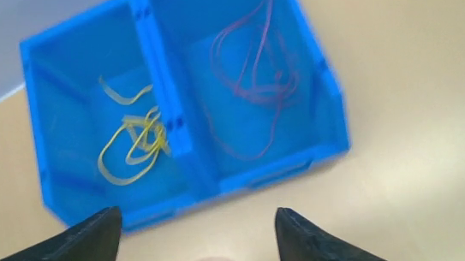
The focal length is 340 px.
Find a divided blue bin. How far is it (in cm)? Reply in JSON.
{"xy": [152, 35], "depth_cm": 34.7}
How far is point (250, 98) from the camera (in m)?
0.421
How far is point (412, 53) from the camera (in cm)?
38.8
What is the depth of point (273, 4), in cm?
39.1
